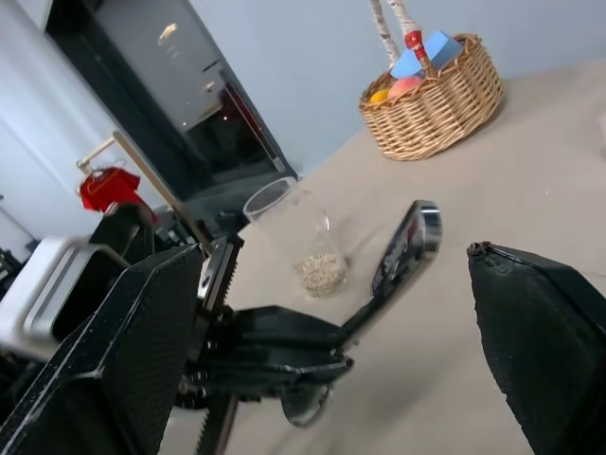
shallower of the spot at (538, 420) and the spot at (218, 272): spot at (538, 420)
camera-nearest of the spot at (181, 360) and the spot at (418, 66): spot at (181, 360)
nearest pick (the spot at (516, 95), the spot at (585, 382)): spot at (585, 382)
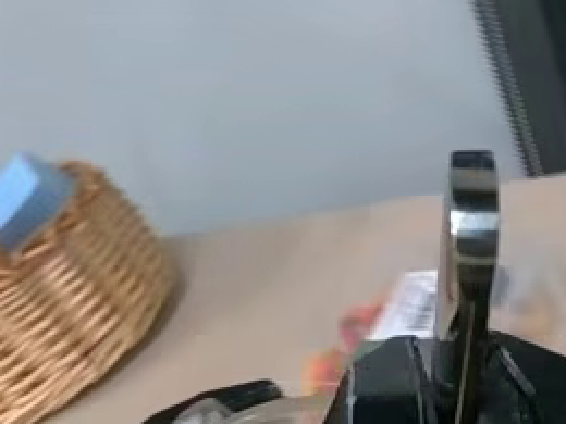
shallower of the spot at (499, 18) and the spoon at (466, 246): spoon at (466, 246)
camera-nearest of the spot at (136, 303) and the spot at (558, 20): spot at (136, 303)
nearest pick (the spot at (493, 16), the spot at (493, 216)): spot at (493, 216)
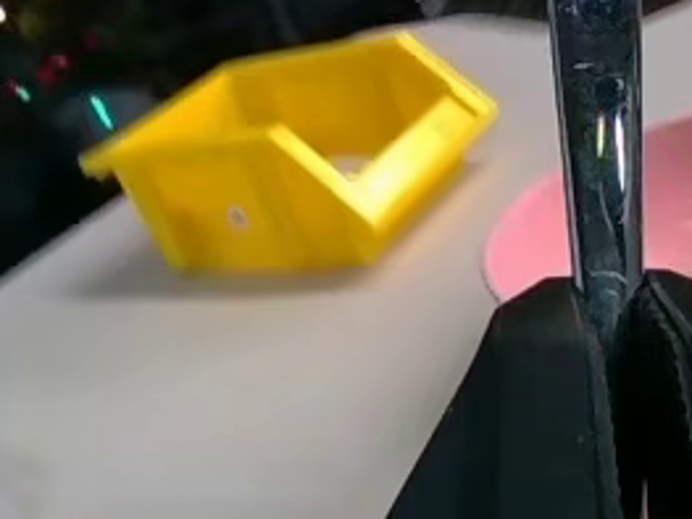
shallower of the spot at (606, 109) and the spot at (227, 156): spot at (606, 109)
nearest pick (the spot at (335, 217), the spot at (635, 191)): spot at (635, 191)
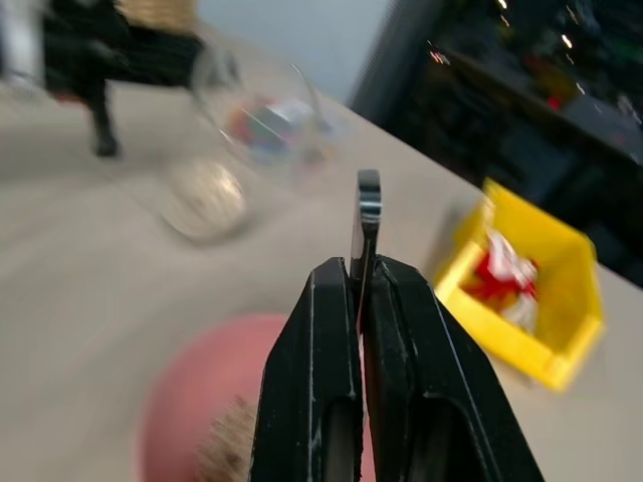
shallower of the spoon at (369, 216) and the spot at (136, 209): spoon at (369, 216)
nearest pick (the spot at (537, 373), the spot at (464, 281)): spot at (537, 373)
